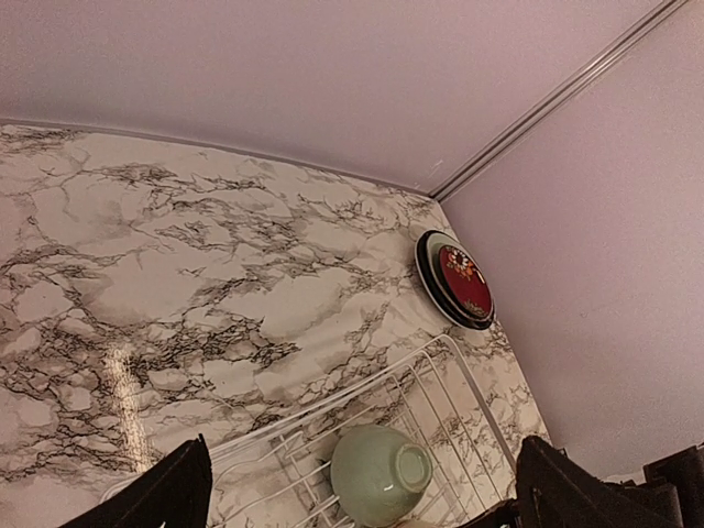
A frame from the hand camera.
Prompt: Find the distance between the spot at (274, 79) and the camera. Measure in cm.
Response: 47.5 cm

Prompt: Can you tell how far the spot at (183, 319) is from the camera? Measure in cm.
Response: 35.4 cm

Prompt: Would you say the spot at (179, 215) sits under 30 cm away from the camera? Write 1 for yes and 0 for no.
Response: 0

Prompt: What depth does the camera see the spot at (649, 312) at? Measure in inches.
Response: 23.9 in

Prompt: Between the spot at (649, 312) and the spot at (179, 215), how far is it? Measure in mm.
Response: 859 mm

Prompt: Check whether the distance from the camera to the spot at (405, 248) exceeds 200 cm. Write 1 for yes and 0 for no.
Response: 0

